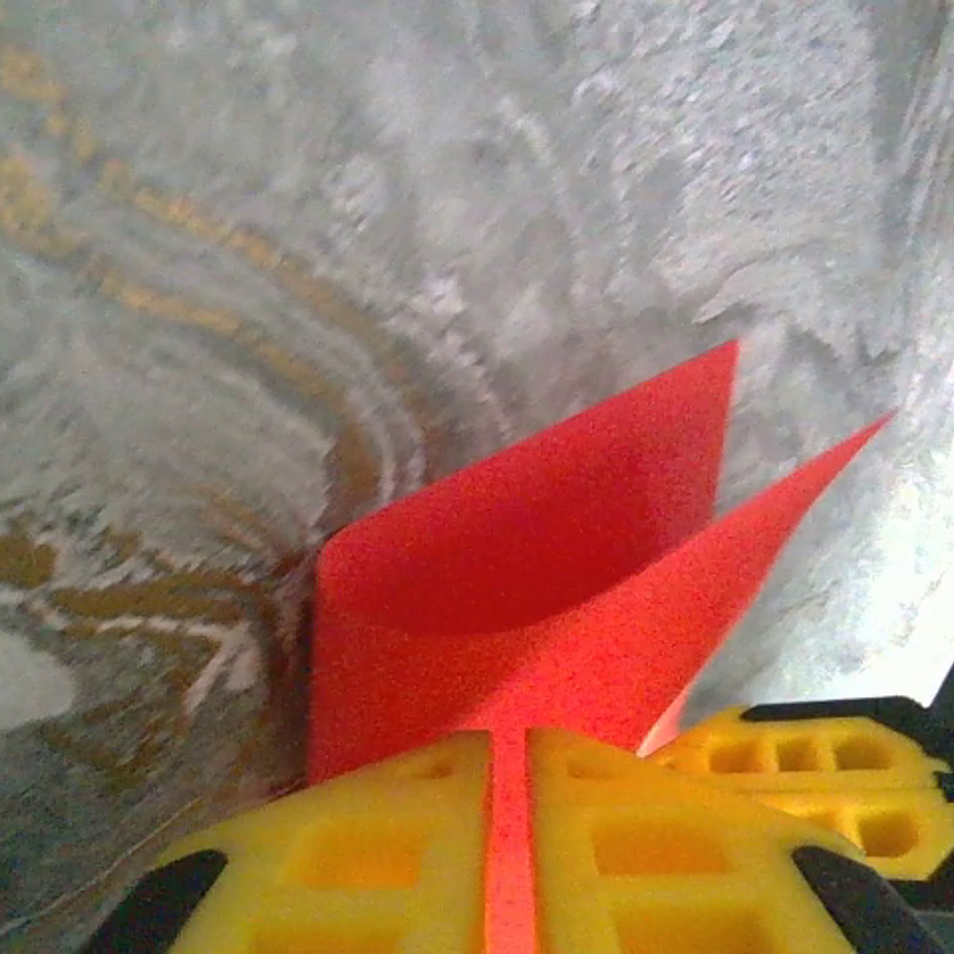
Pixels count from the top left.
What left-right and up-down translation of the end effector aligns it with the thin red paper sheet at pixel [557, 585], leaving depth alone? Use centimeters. Right 0.8 cm and up 0.7 cm.
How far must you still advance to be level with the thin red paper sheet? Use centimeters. Approx. 2.9 cm.
